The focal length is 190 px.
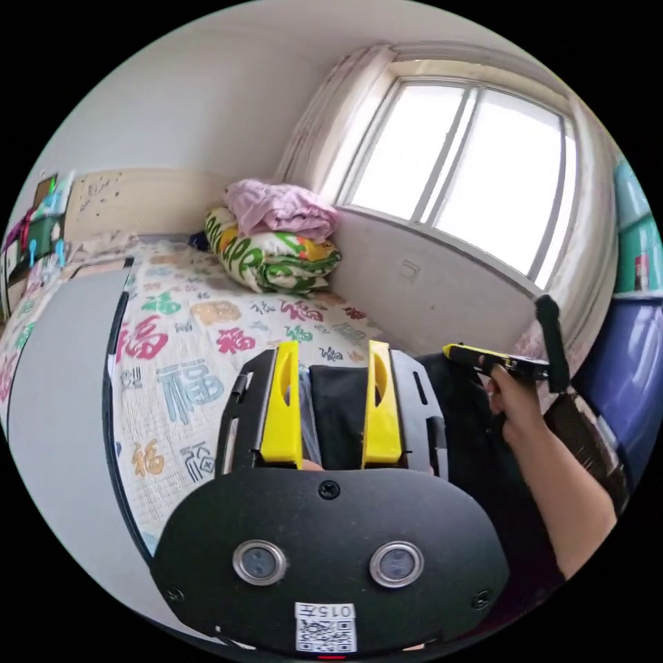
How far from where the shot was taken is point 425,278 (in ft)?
3.396

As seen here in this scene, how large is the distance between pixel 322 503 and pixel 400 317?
124.2cm

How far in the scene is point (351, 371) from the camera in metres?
0.393

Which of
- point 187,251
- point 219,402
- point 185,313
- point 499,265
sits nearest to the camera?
point 219,402

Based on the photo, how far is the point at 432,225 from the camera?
109.6 centimetres

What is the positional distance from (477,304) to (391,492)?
44.91 inches

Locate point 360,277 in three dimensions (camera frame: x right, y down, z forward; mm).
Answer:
(196, -425, 1321)

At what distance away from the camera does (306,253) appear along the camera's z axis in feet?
3.871

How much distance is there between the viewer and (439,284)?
0.987 m

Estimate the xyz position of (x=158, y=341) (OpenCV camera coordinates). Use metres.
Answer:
(-0.596, 0.011, 0.501)

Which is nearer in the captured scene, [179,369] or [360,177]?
[179,369]

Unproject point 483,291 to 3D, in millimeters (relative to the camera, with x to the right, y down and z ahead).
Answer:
(797, -246, 827)

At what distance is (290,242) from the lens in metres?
1.080

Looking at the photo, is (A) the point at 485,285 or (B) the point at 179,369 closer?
(B) the point at 179,369

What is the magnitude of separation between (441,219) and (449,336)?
0.825 metres

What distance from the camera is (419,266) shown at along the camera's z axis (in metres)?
1.040

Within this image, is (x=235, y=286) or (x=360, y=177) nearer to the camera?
(x=235, y=286)

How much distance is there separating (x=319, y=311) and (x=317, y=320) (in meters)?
0.139

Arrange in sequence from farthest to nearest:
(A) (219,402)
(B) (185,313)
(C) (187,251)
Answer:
(C) (187,251)
(B) (185,313)
(A) (219,402)

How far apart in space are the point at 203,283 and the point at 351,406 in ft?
3.599

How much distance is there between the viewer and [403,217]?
1292mm

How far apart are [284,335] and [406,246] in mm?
883

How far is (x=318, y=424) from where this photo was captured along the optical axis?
299 millimetres
